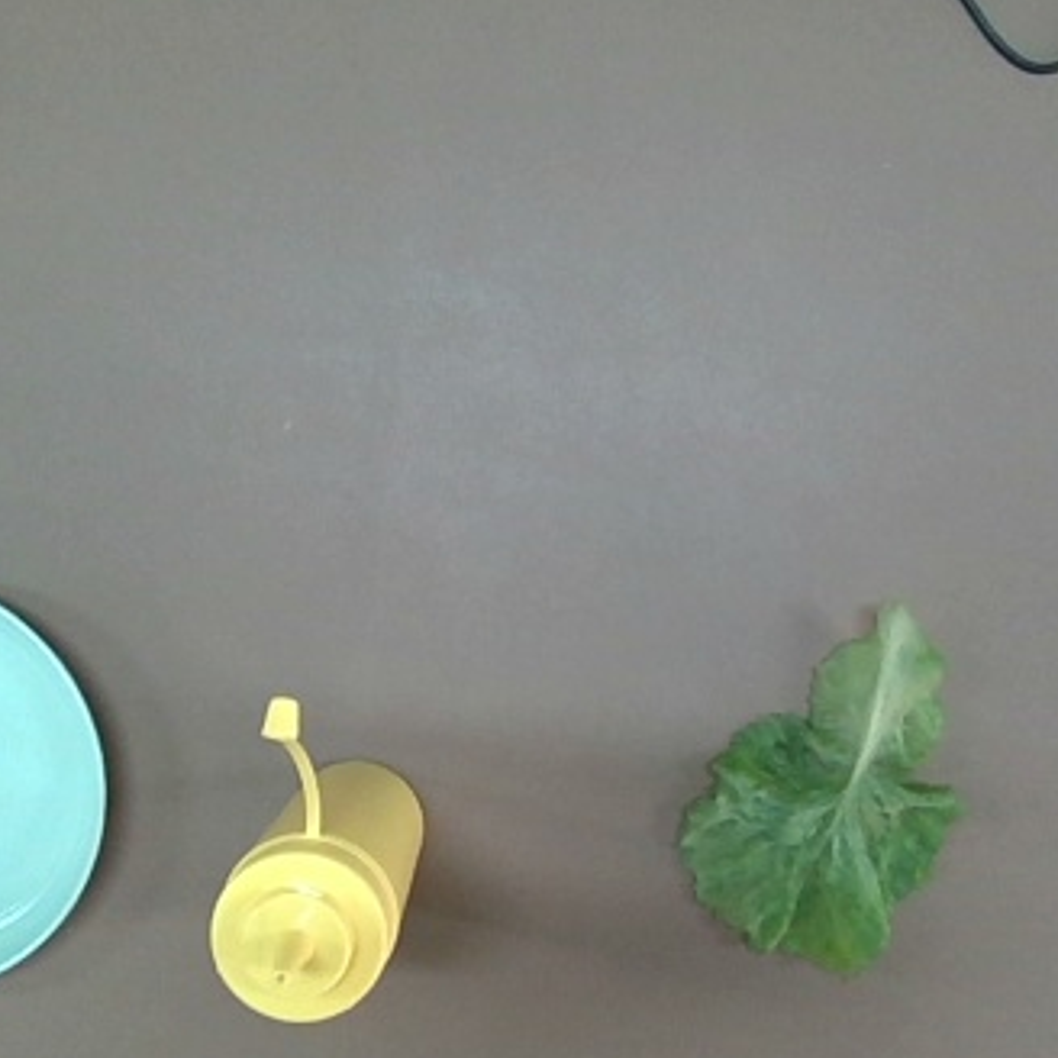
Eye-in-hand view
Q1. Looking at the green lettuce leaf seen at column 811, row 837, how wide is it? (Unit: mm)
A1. 108 millimetres

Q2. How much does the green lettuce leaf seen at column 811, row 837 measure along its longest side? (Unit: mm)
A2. 162 millimetres

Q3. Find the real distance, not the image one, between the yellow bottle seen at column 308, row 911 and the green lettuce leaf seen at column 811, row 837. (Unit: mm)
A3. 254 millimetres

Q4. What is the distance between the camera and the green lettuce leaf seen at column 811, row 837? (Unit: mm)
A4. 574 millimetres

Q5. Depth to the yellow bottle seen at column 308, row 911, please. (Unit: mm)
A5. 419 millimetres

